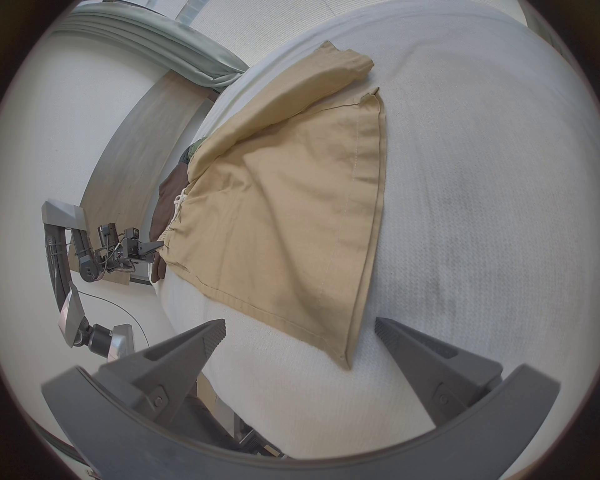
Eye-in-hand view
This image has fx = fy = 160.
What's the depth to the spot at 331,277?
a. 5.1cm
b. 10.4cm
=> b. 10.4cm
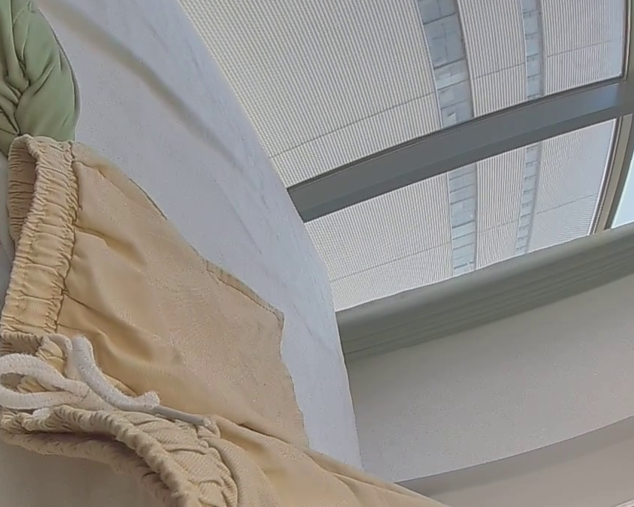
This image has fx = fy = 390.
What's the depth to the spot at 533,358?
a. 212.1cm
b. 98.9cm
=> a. 212.1cm
